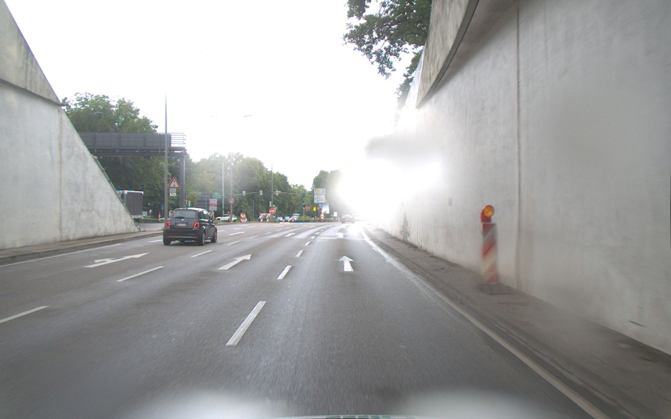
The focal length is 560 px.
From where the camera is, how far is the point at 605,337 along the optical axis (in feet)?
20.7

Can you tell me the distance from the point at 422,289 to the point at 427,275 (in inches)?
92.4

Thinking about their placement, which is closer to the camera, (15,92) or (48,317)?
(48,317)

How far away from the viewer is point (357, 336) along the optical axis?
6714 millimetres

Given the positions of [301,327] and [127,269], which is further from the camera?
[127,269]

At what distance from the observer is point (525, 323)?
7.16 m

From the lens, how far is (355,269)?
14269 millimetres

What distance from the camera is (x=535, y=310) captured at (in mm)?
7998

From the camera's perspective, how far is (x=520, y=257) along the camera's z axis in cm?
997

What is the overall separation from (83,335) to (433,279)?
7845mm

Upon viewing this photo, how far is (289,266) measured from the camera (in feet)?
48.3

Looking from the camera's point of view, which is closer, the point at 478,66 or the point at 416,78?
the point at 478,66

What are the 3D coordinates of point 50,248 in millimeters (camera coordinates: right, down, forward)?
(-8418, 1156, 16322)

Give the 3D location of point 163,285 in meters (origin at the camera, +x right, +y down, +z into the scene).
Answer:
(-3.31, 1.41, 10.51)

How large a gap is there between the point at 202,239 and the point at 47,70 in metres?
7.98

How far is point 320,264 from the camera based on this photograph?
15.2 metres

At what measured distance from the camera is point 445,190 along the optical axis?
54.3 feet

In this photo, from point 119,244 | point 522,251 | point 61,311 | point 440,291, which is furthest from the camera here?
point 119,244

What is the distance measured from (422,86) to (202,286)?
12.3 metres

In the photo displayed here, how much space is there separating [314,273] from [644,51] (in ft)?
28.4

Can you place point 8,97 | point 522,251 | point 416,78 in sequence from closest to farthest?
point 522,251 → point 8,97 → point 416,78

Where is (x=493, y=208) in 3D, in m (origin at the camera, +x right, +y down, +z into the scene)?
(3.18, 0.04, 11.77)

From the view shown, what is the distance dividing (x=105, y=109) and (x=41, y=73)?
49042 millimetres
